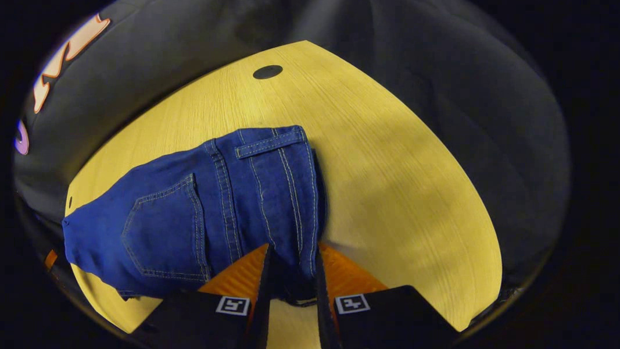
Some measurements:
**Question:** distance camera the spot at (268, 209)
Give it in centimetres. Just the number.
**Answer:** 14.0

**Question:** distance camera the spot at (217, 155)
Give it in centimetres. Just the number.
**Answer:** 15.9

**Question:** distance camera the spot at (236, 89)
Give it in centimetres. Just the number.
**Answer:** 25.5

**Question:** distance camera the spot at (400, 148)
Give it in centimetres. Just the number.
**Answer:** 16.2

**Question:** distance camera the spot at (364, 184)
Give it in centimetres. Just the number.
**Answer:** 15.2

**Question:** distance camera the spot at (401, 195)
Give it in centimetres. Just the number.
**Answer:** 14.3

